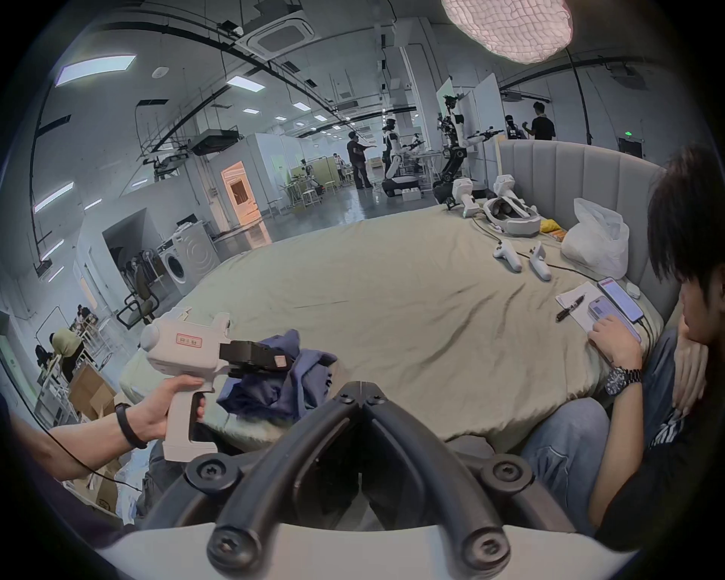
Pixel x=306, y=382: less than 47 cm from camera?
Yep.

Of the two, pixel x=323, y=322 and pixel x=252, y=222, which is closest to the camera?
Pixel x=323, y=322.

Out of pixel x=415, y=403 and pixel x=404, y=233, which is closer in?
Pixel x=415, y=403.

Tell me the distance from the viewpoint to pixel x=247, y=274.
96.1 cm.

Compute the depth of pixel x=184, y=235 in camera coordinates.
203.0 cm.

